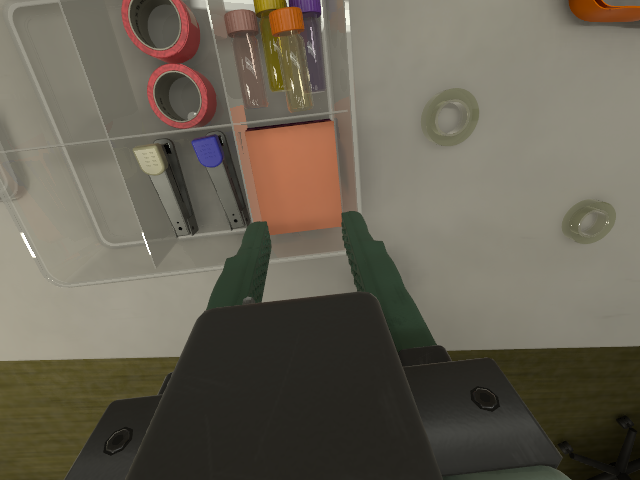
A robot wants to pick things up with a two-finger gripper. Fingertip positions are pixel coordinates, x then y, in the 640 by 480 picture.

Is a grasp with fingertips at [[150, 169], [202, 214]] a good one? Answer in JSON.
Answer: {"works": false, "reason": "finger_hits_object"}

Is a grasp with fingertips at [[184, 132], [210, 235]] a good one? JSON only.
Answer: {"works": false, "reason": "slips"}

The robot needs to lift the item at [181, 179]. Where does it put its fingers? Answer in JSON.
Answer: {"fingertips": [[142, 190], [205, 172]]}

